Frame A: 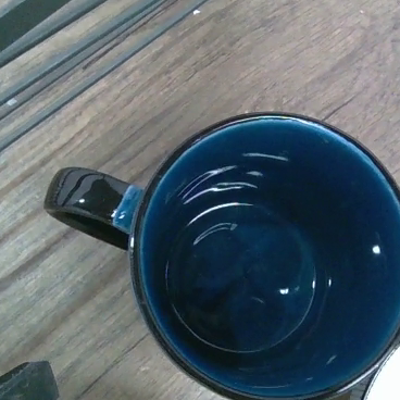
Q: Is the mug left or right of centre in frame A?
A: right
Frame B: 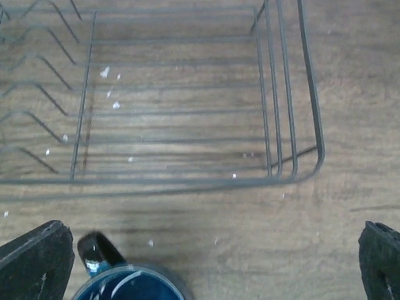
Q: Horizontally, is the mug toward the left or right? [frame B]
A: left
